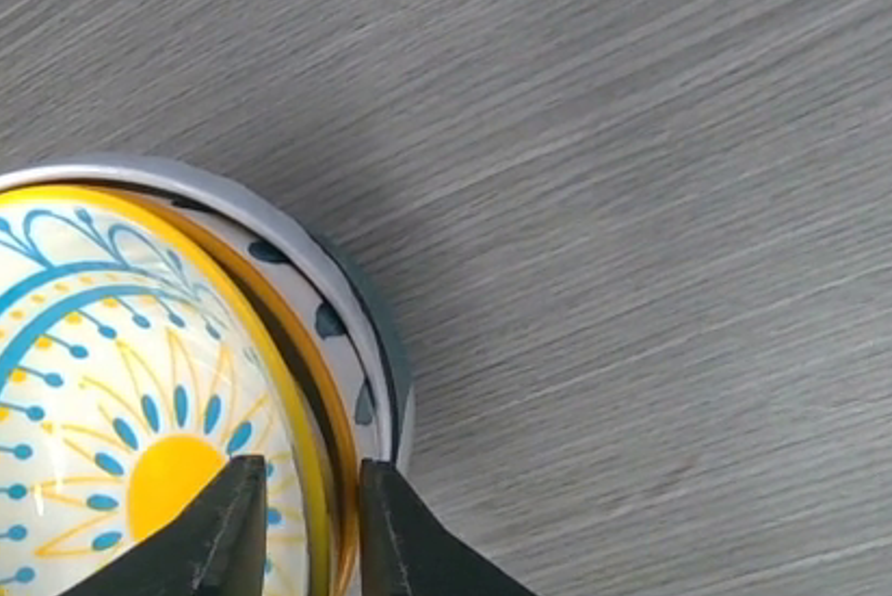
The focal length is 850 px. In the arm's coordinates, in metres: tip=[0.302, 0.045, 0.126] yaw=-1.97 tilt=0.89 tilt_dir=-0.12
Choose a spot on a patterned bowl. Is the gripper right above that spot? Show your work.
Patterned bowl: at (57, 369)
Going straight down, the gripper lands at: (307, 482)
Offset right in the image ≈ -0.070 m
Offset up in the image ≈ 0.018 m
Image right, in the arm's axes = (cos(yaw), sin(yaw)) = (cos(-1.97), sin(-1.97)) = (-0.389, -0.921)
Image up, in the arm's axes = (-sin(yaw), cos(yaw)) = (0.921, -0.389)
Move = offset right * image right + offset up * image up = -0.070 * (-0.389, -0.921) + 0.018 * (0.921, -0.389) = (0.044, 0.057) m
Goal = tip + move = (0.302, 0.045) + (0.044, 0.057) = (0.346, 0.102) m
Length of the move = sqrt(0.044^2 + 0.057^2) = 0.072 m
Lined up (within 0.02 m)? 0.072 >= 0.02, so no
